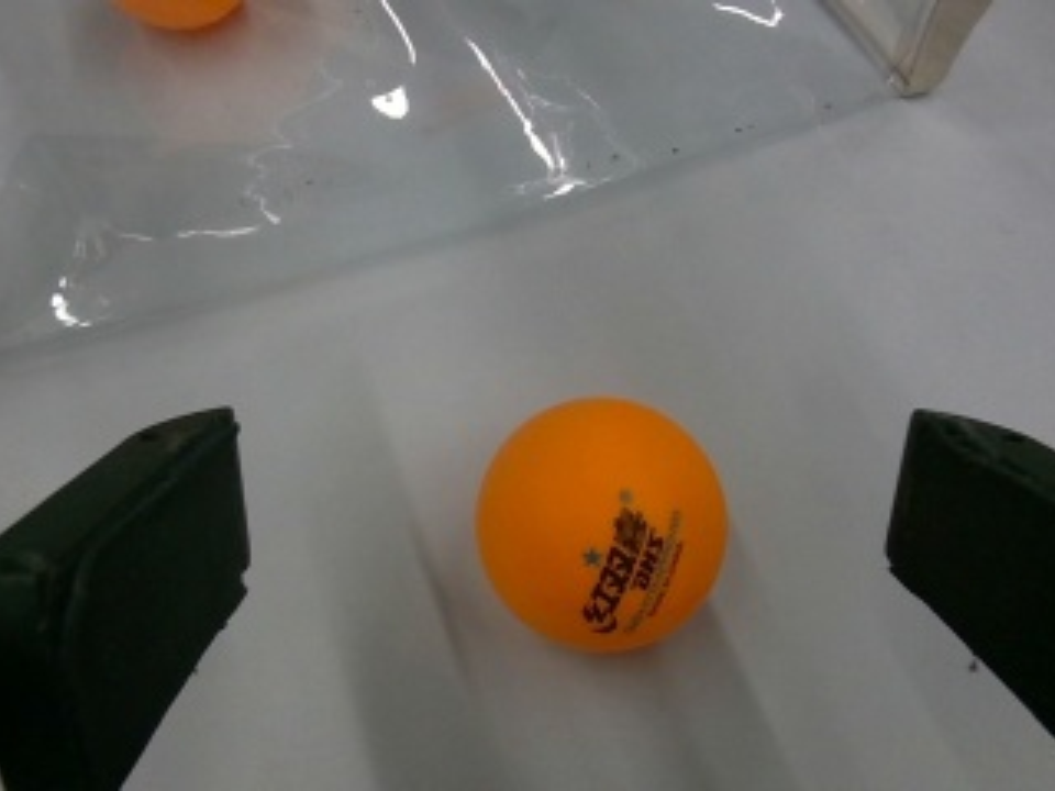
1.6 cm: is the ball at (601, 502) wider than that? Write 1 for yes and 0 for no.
1
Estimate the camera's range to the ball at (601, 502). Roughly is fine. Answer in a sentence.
The ball at (601, 502) sits 0.10 m from the camera.
